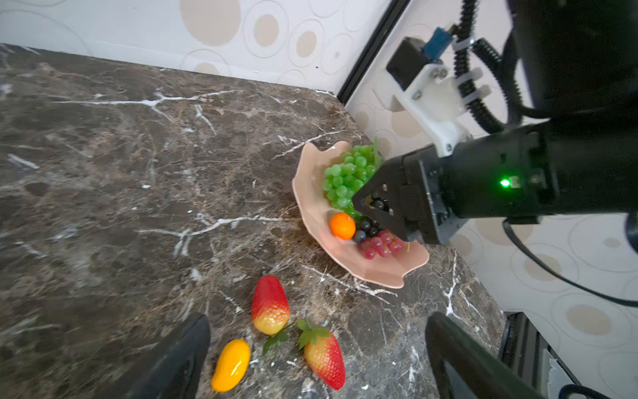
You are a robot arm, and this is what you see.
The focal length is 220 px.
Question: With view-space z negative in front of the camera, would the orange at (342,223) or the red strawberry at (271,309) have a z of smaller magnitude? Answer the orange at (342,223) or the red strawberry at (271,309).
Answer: the red strawberry

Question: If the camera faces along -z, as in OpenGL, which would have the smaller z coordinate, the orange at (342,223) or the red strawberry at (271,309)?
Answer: the orange

